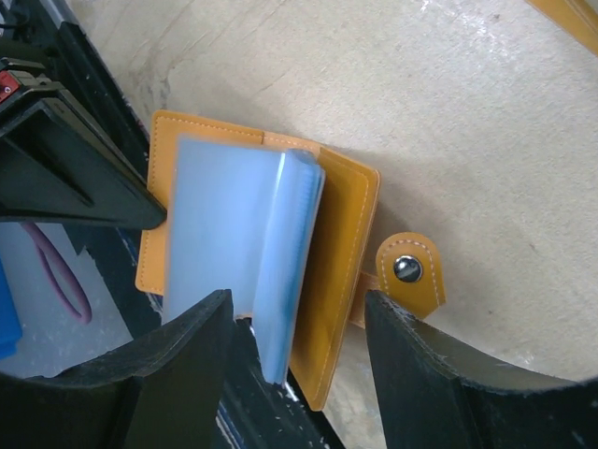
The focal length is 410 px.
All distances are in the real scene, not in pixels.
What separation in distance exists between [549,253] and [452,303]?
0.043 meters

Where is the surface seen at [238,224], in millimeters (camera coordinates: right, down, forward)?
(-27, 0, 181)

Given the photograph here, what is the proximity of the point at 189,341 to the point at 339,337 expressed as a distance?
0.081m

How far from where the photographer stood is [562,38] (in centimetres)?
14.3

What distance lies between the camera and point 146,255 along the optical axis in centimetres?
22.6

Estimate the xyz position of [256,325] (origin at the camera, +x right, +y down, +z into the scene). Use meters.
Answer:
(-0.019, 0.046, 0.182)

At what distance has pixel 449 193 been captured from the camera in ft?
0.560

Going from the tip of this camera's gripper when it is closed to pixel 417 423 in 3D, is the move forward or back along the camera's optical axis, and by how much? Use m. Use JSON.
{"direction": "back", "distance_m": 0.072}

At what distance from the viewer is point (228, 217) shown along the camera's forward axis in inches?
7.18

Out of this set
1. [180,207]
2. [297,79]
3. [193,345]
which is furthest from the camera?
[297,79]

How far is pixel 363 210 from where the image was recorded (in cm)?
14.5

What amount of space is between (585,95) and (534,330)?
0.290 ft

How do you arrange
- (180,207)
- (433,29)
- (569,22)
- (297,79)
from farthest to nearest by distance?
(297,79) > (180,207) > (433,29) > (569,22)

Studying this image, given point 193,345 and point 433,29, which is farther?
point 433,29

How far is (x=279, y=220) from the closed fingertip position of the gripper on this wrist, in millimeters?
37

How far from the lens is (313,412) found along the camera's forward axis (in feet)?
0.729

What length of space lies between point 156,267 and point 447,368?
0.185 meters

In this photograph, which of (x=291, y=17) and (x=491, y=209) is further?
(x=291, y=17)

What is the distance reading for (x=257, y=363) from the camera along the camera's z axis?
24.0cm

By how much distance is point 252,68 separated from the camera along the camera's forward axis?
0.226m

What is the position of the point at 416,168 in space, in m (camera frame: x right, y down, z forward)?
(0.051, -0.024, 0.178)

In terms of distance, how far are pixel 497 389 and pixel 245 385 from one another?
0.724ft

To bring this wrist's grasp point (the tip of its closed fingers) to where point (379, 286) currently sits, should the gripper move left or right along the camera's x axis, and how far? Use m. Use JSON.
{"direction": "right", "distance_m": 0.030}

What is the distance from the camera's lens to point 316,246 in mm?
176

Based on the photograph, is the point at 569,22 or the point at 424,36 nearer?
the point at 569,22

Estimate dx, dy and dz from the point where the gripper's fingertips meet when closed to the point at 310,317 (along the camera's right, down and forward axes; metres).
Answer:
(0.006, 0.012, 0.028)

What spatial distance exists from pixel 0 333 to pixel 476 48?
19.34 inches
